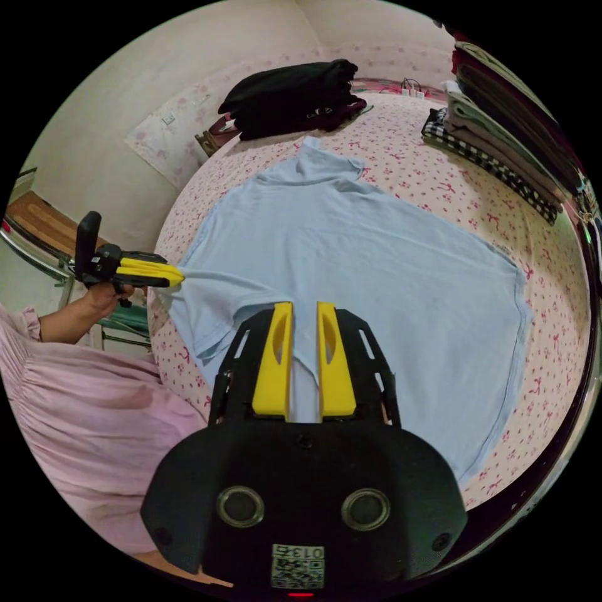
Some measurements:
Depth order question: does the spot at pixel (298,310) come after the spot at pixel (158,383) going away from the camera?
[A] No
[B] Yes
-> [A] No
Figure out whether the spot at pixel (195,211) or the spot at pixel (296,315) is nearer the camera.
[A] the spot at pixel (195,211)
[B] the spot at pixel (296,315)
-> [B] the spot at pixel (296,315)
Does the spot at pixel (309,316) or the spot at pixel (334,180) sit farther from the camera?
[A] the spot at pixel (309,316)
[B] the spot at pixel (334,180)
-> [B] the spot at pixel (334,180)
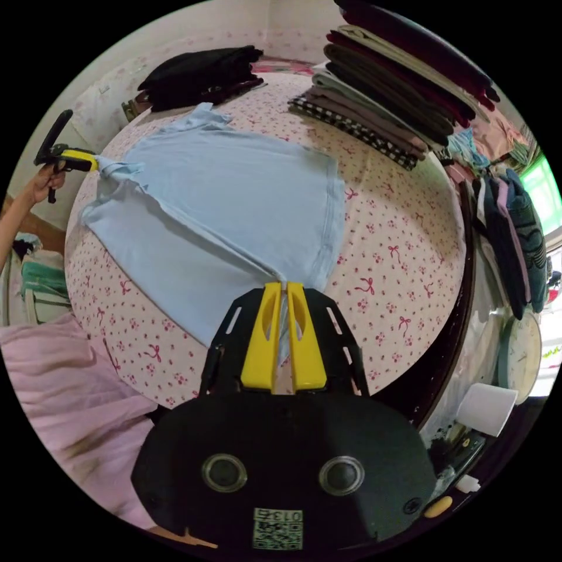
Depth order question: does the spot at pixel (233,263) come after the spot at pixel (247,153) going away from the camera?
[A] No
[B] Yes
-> [A] No
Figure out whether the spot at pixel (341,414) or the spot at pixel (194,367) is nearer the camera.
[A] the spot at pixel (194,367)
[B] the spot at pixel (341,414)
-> [B] the spot at pixel (341,414)
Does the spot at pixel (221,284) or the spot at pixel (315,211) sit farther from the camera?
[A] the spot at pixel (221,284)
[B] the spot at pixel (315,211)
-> [B] the spot at pixel (315,211)
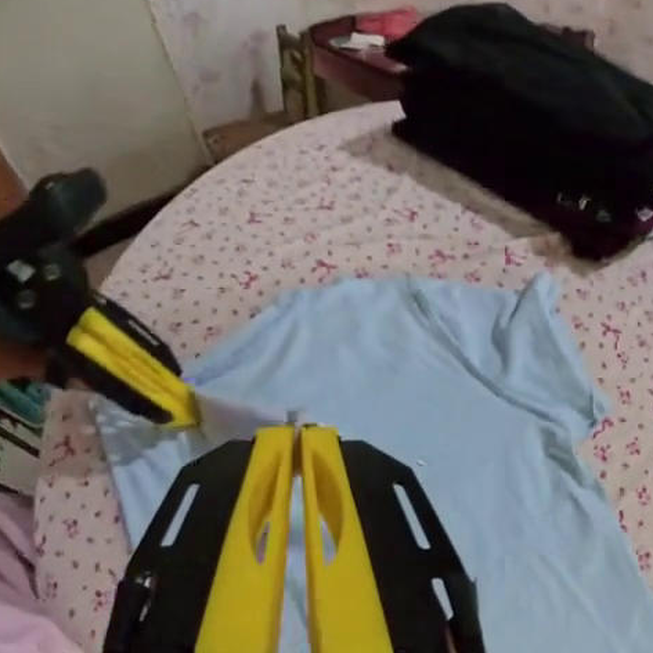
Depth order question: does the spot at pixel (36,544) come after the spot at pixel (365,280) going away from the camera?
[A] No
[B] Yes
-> [A] No
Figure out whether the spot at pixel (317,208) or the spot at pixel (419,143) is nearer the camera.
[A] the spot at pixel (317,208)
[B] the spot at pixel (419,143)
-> [A] the spot at pixel (317,208)
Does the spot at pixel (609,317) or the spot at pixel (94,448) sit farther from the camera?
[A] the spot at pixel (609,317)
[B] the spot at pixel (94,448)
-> [A] the spot at pixel (609,317)
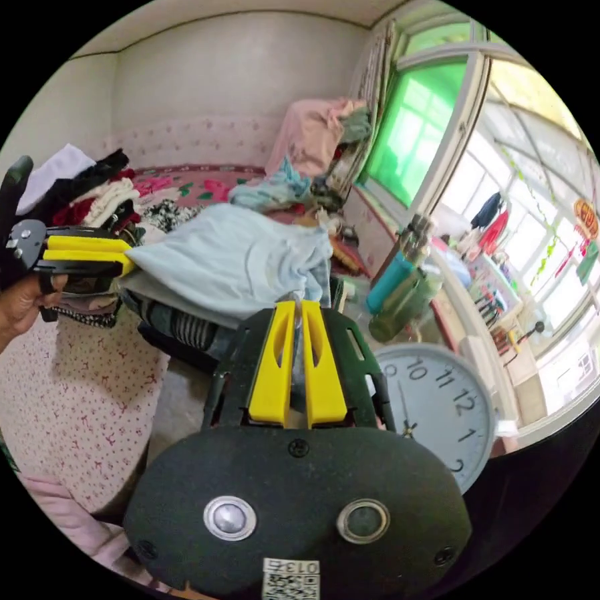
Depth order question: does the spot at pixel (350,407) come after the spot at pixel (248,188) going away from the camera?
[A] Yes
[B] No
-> [B] No
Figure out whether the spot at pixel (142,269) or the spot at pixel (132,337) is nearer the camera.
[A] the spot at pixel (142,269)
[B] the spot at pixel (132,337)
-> [A] the spot at pixel (142,269)
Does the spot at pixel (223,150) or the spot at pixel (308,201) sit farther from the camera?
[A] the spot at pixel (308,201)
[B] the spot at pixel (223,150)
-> [B] the spot at pixel (223,150)
